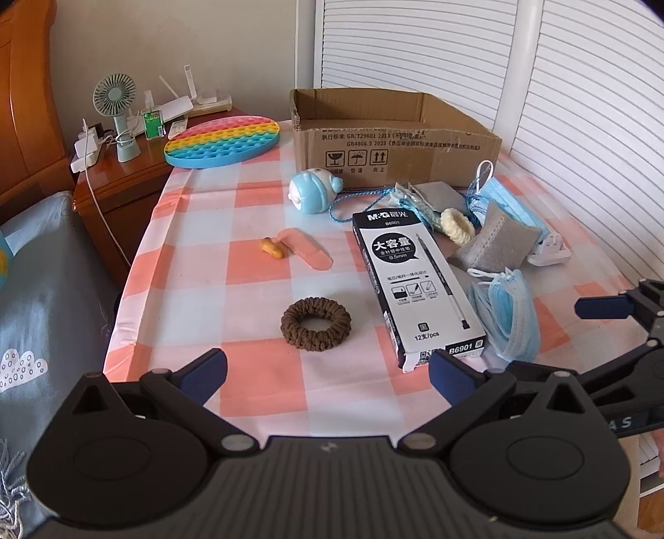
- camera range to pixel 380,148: 0.309 m.
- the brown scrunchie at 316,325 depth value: 0.221 m.
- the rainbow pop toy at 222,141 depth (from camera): 0.434 m.
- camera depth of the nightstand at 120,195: 0.512 m.
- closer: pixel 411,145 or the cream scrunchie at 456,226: The cream scrunchie at 456,226.
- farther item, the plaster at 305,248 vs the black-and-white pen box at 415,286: The plaster.
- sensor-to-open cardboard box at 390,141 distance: 0.304 m.
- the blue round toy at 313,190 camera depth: 0.289 m.
